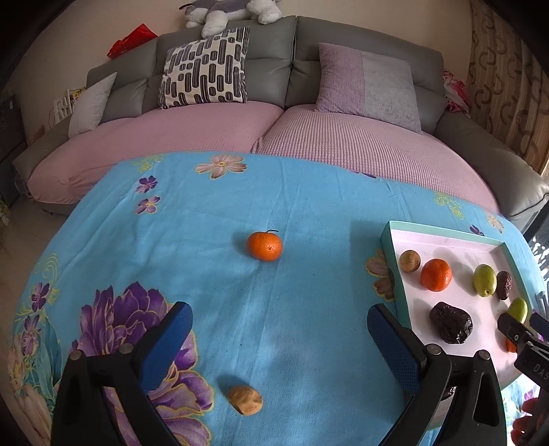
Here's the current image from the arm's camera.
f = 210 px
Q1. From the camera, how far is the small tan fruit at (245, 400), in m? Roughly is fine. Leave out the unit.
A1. 0.12

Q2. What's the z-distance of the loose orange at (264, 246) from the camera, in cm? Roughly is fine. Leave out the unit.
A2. 20

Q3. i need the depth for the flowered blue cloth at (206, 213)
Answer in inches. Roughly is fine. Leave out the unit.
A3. 10

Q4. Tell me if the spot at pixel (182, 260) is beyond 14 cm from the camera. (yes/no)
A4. yes

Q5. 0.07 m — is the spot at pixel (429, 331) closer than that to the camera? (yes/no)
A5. no

